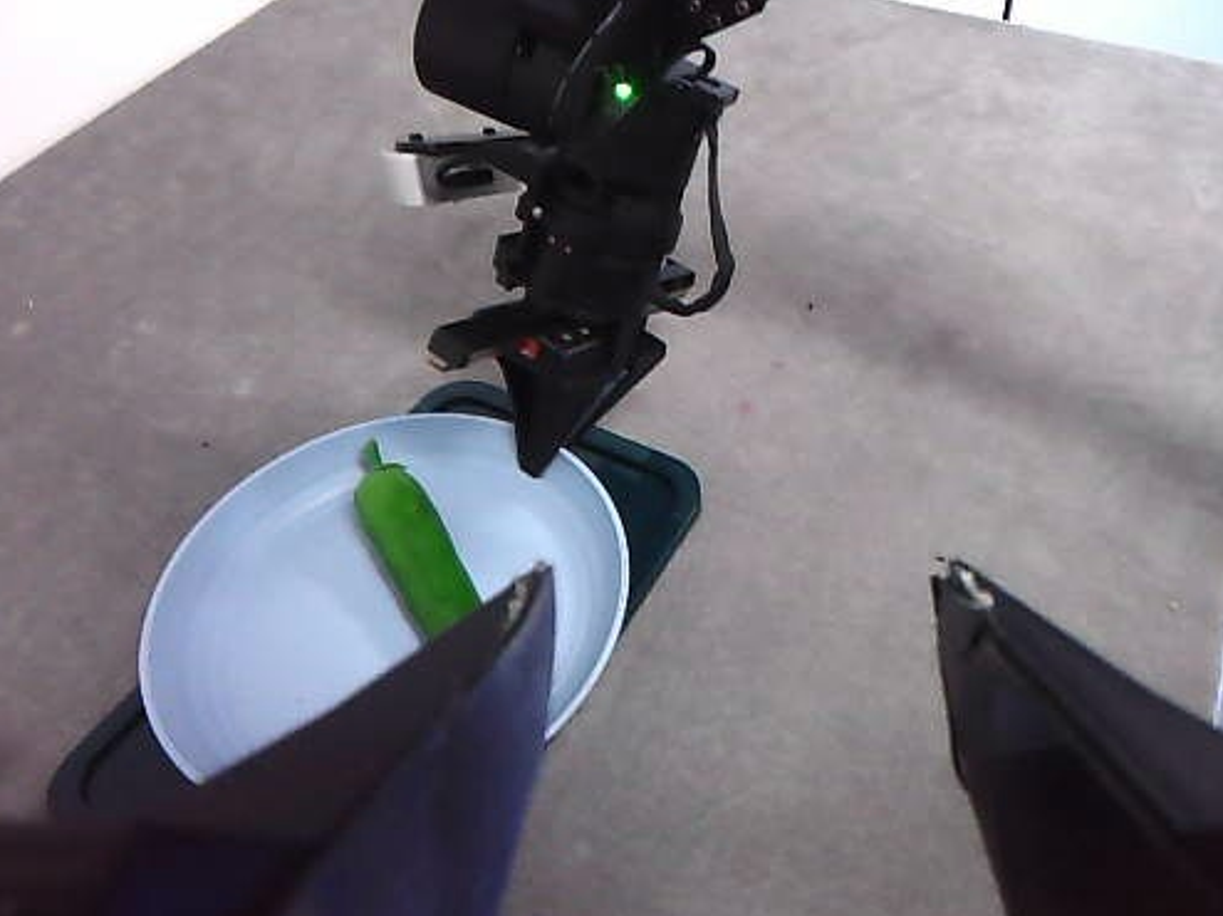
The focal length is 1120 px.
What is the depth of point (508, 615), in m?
0.115
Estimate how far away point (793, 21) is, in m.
0.890
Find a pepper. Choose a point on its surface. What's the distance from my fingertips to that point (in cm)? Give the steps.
Where the fingertips would meet: pixel (757, 645), depth: about 12.3 cm
Pepper: pixel (422, 553), depth: about 49.2 cm
Ahead = object depth - fingertip depth = 49.2 - 12.3 = 36.9 cm
Right of the fingertips: about -14.4 cm
Down from the fingertips: about 4.8 cm
Distance = sqrt(ahead^2 + right^2 + down^2) = sqrt(36.9^2 + (-14.4)^2 + 4.8^2) = 39.9 cm
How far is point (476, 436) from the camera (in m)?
0.533
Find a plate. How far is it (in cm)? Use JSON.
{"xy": [248, 637], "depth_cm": 47.4}
